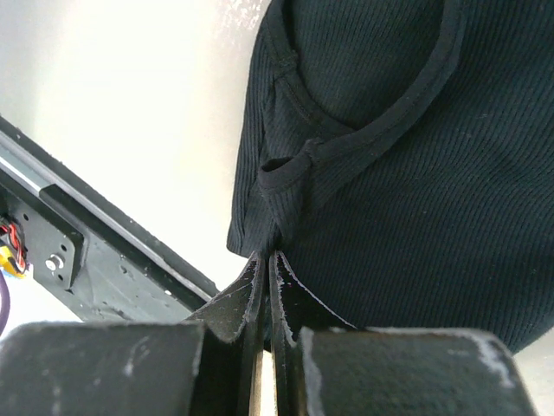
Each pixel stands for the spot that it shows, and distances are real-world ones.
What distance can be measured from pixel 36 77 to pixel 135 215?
0.10 m

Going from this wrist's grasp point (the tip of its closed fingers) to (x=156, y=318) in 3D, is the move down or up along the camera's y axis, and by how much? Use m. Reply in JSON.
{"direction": "down", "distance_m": 0.064}

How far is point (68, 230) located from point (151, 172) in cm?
10.7

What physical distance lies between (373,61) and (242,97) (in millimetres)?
60

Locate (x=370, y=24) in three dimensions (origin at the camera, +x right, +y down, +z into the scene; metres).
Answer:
(0.033, -0.066, 0.119)

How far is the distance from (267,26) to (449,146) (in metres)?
0.08

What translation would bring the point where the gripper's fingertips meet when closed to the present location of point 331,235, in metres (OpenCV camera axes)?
(0.028, -0.009, 0.000)

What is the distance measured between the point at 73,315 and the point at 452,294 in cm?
32.6

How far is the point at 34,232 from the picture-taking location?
271 millimetres

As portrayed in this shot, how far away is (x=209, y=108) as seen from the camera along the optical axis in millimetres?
164

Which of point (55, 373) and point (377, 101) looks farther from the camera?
point (377, 101)

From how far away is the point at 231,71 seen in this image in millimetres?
151

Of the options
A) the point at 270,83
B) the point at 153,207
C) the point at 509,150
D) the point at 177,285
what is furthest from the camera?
the point at 177,285

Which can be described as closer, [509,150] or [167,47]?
[509,150]

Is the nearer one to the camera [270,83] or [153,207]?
[270,83]

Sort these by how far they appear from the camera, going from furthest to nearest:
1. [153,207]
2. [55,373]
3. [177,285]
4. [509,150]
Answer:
[177,285], [153,207], [509,150], [55,373]

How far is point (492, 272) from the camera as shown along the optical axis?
135 millimetres

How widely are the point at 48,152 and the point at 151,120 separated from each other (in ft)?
0.34

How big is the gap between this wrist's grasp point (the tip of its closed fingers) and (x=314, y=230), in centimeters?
2.3

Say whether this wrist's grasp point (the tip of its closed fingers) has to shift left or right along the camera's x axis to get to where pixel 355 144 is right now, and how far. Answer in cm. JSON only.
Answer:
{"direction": "right", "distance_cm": 3.3}

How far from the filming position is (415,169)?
0.427ft

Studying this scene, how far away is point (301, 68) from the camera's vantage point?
135mm

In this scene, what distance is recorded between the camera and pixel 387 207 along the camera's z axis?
0.460ft

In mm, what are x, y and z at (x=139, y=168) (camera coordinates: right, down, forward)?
(-82, -25, 202)

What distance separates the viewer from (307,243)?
15.2cm

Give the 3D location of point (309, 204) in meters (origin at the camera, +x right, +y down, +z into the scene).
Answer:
(0.014, -0.003, 0.143)

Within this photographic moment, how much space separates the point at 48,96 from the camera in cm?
20.7
